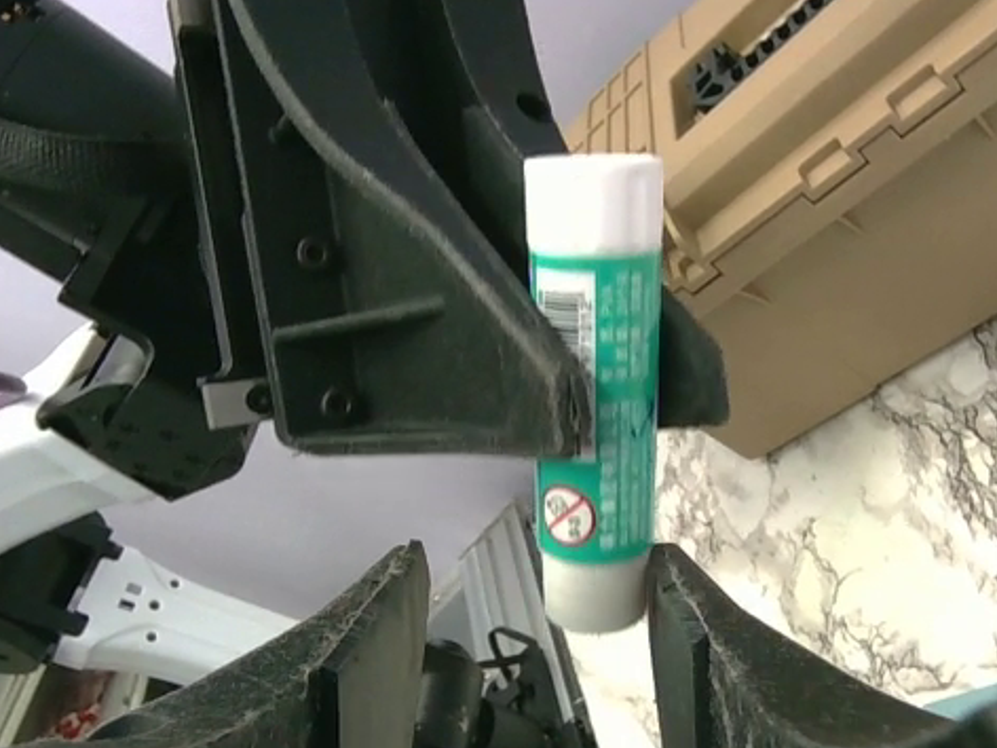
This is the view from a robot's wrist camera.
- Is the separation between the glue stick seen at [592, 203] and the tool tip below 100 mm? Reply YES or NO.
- YES
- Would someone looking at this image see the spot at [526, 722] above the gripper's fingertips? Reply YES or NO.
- NO
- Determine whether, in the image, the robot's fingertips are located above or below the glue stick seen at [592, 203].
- below
